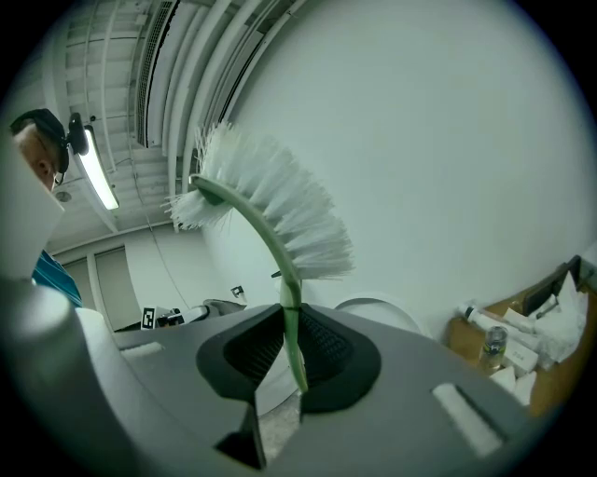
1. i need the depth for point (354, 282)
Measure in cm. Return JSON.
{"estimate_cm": 52.2}
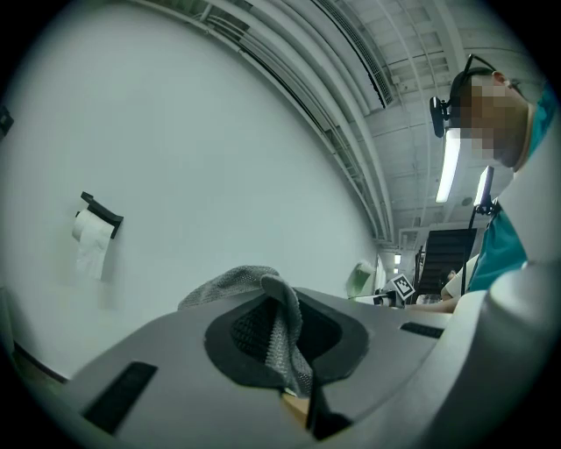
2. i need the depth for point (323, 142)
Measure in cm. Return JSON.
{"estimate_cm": 118.0}
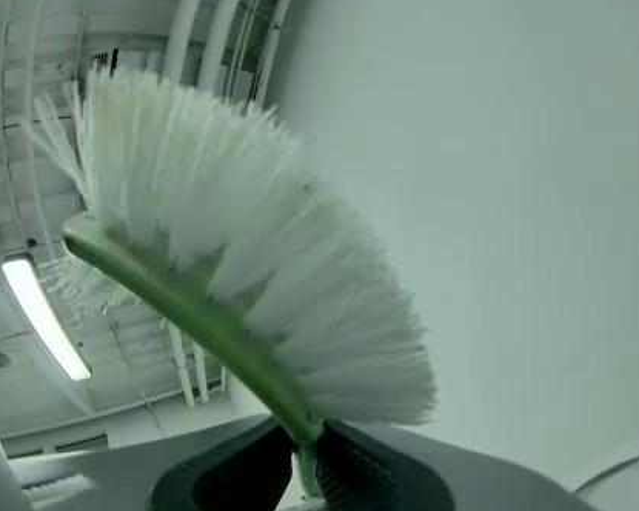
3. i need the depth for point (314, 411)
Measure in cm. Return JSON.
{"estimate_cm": 8.5}
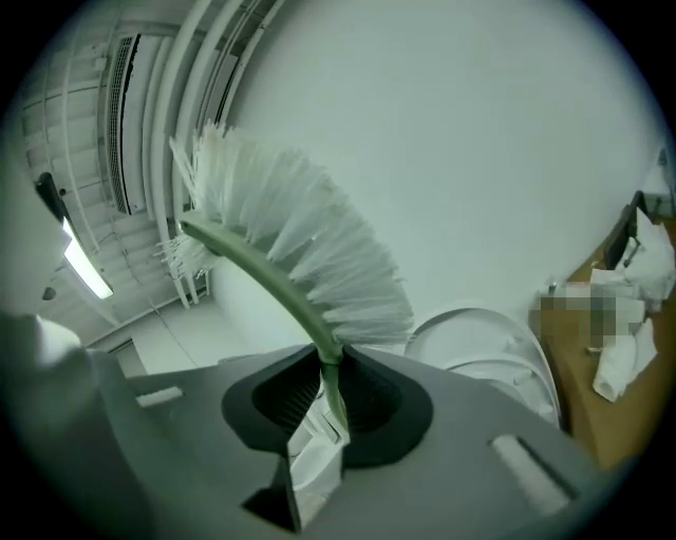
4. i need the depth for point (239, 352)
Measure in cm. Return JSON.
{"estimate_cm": 194.7}
